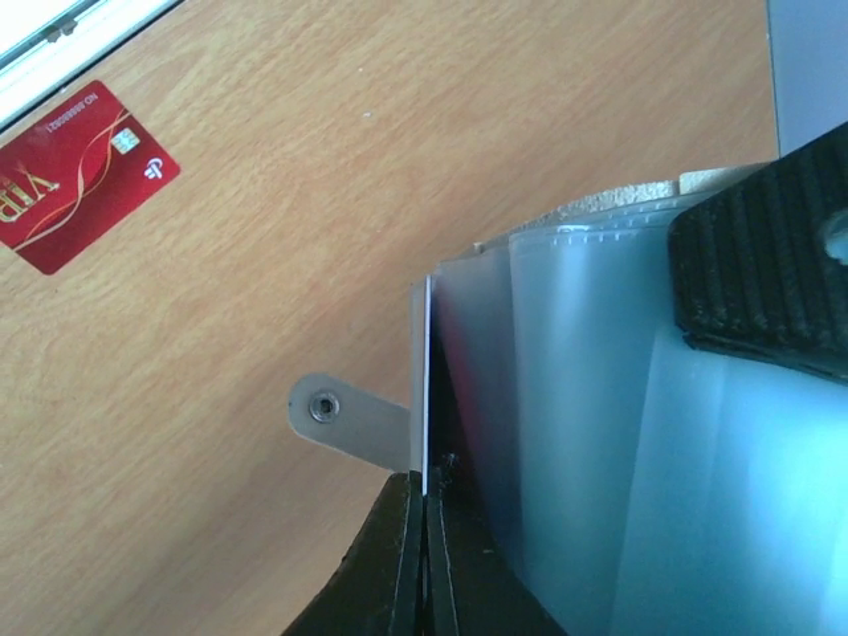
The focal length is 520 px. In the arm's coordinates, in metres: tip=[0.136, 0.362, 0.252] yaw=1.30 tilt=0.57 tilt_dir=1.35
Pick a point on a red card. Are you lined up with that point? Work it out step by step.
Red card: pixel (86, 164)
Spot straight below the gripper: (185, 223)
Gap right in the image ≈ -0.038 m
Gap up in the image ≈ 0.034 m
Image right, in the arm's axes = (cos(yaw), sin(yaw)) = (cos(1.30), sin(1.30)) = (0.267, 0.964)
Image up, in the arm's axes = (-sin(yaw), cos(yaw)) = (-0.964, 0.267)
Move = gap right · image right + gap up · image up = -0.038 · (0.267, 0.964) + 0.034 · (-0.964, 0.267) = (-0.043, -0.028) m
Target = tip + move = (0.136, 0.362) + (-0.043, -0.028) = (0.093, 0.334) m
Length of the move = √((-0.043)² + (-0.028)²) = 0.051 m
Lined up (within 0.02 m)? 0.051 ≥ 0.02, so no
